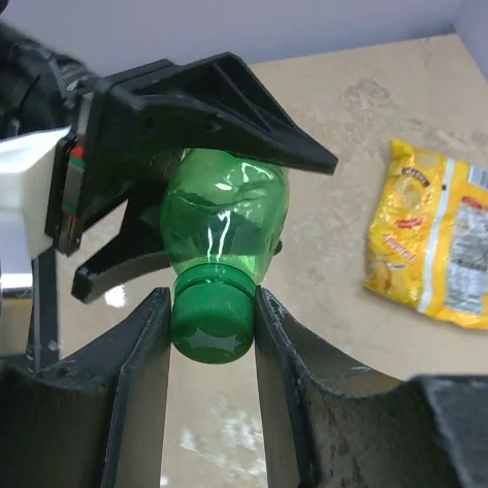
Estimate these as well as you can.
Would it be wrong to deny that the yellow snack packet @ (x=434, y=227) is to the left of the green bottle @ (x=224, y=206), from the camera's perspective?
no
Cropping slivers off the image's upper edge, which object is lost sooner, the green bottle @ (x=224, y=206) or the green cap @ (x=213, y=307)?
the green bottle
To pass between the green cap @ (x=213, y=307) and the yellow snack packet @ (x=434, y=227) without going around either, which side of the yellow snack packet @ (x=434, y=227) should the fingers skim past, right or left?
left
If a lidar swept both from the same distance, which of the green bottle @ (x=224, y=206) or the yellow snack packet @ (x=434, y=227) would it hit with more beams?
the yellow snack packet
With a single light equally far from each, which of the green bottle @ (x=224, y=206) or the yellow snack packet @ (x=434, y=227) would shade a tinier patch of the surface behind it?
the green bottle
